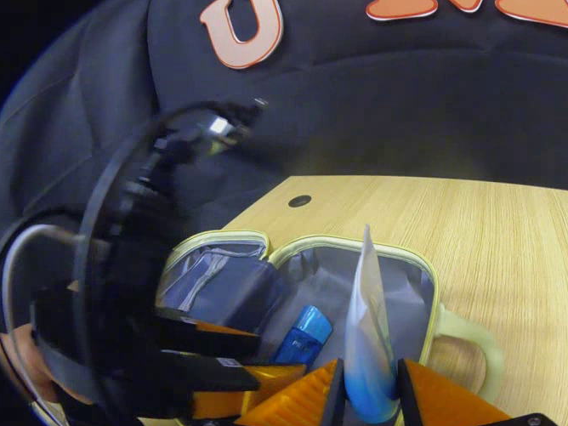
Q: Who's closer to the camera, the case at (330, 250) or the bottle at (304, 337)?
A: Should be the bottle.
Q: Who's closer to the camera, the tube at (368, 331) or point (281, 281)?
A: Should be the tube at (368, 331).
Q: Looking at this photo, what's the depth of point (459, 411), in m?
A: 0.059 m from the camera.
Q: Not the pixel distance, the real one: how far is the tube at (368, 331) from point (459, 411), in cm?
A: It comes to 5.6 cm.
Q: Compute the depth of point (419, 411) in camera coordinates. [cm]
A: It's 6.6 cm away.
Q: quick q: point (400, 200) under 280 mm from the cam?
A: no
